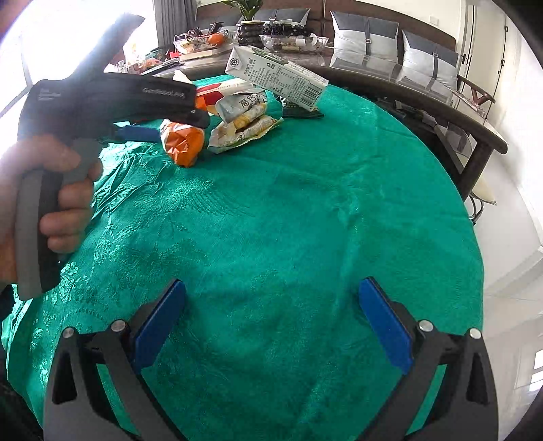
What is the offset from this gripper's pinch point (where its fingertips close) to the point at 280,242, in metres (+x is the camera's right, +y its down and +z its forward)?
(0.005, -0.026, 0.001)

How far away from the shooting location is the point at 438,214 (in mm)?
142

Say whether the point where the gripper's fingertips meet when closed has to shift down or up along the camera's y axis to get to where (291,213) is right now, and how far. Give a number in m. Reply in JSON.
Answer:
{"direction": "up", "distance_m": 0.045}

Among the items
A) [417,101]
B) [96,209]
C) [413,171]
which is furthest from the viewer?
[417,101]

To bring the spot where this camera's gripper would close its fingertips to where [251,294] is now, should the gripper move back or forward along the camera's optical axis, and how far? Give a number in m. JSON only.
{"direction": "back", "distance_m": 0.018}

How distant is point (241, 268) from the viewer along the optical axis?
120mm

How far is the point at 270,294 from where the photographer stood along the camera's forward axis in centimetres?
11.1

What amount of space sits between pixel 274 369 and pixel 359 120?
0.285 metres

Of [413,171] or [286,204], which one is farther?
[413,171]

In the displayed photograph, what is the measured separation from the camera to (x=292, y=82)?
0.195 m

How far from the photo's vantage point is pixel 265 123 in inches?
7.90

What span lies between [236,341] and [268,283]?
0.038 metres

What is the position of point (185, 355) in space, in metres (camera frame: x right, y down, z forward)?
(-0.045, 0.069, 0.089)

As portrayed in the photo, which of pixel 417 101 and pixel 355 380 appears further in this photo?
pixel 417 101

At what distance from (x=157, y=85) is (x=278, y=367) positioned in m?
0.182

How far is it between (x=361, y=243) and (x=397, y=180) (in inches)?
3.45

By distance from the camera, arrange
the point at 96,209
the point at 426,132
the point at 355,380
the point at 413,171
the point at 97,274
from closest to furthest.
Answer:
the point at 355,380, the point at 97,274, the point at 96,209, the point at 413,171, the point at 426,132

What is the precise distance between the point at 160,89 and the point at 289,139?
0.136 metres

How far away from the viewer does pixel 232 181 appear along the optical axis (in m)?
0.164

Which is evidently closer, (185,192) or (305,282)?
(305,282)

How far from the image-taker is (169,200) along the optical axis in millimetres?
154

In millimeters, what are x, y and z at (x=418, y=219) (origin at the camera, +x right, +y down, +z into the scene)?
(120, -5, 139)

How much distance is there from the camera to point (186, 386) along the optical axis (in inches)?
3.07

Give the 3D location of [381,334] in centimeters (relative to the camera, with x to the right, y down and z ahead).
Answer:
(5.1, 5.0, 7.7)

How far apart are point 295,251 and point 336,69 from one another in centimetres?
43.7

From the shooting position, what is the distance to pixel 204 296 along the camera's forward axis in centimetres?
11.0

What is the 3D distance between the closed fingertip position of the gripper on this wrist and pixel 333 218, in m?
0.060
